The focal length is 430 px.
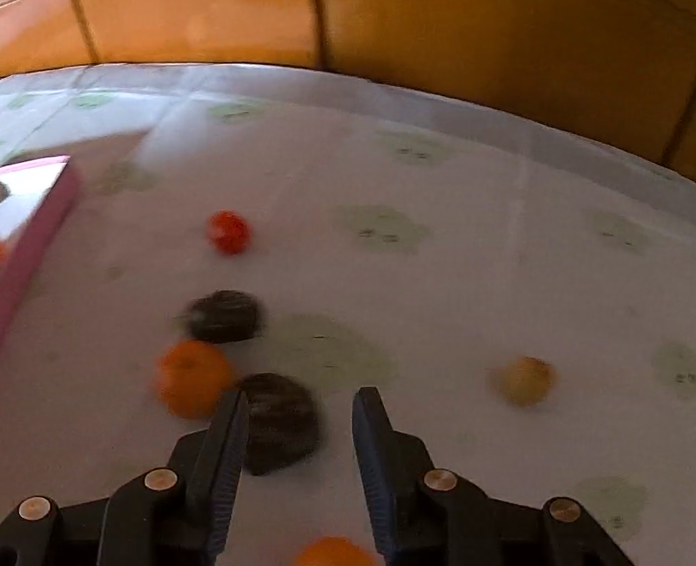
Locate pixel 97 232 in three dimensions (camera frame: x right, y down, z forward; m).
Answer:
(-0.183, -0.038, 0.272)

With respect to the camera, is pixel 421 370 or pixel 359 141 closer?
pixel 421 370

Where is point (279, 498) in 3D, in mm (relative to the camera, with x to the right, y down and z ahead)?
(-30, 101, 179)

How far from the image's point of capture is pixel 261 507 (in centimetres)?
17.5

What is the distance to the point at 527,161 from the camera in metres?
0.324

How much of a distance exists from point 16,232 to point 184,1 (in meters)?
0.324

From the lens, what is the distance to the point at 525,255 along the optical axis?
267mm

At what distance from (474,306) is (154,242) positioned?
212 mm

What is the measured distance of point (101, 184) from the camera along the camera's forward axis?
30.5 centimetres

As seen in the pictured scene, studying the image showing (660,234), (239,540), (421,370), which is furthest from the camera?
(660,234)

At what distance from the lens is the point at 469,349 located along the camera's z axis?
0.228 meters

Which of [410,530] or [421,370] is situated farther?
[421,370]

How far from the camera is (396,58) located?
383 mm

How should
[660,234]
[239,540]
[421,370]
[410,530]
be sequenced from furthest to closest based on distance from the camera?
[660,234] > [421,370] > [239,540] > [410,530]

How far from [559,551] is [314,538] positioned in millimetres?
141

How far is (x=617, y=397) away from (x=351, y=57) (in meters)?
0.387

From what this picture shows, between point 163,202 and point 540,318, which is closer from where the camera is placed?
point 540,318

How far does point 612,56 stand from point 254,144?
1.100ft

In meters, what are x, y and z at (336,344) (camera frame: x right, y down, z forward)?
(-0.006, 0.034, 0.229)

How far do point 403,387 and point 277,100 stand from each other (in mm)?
289

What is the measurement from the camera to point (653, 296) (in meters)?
0.249

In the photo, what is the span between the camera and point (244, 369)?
219 mm

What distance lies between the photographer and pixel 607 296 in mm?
249
